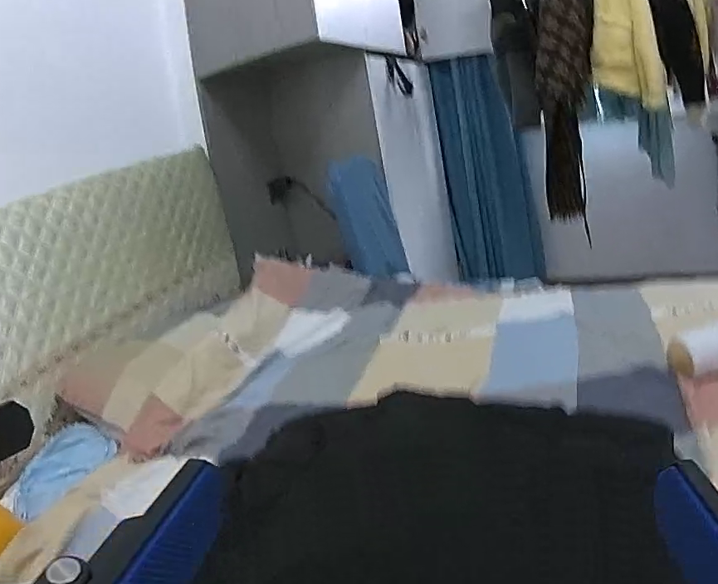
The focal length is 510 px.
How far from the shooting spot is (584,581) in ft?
1.01

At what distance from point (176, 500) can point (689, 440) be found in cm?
66.9

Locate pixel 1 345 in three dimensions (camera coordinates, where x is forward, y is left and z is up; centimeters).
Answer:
(90.2, 78.1, -10.2)

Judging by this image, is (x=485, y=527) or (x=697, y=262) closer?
(x=485, y=527)

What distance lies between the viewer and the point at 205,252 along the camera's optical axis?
1521mm

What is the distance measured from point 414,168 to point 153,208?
3.639 ft

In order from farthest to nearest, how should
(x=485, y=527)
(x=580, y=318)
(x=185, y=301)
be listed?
(x=185, y=301)
(x=580, y=318)
(x=485, y=527)

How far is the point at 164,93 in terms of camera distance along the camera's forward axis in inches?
59.73

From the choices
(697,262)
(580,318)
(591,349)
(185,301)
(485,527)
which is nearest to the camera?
(485,527)

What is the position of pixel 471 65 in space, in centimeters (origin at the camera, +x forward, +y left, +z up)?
(223.1, -50.2, 108.8)

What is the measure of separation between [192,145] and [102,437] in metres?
1.03

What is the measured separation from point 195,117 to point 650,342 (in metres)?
1.48

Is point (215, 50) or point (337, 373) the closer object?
point (337, 373)

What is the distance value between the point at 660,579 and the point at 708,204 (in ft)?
8.07

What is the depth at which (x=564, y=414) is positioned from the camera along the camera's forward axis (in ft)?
1.71

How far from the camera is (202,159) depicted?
60.94 inches

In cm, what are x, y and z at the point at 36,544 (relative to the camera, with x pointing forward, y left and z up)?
(61.6, 52.9, -37.9)

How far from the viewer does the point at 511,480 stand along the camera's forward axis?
410 millimetres

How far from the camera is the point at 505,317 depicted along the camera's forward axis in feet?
3.51

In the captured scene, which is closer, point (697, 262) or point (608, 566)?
point (608, 566)

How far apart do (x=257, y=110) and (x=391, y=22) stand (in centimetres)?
63.1

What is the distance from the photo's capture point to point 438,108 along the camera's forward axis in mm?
2344

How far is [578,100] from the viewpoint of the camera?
1.28m
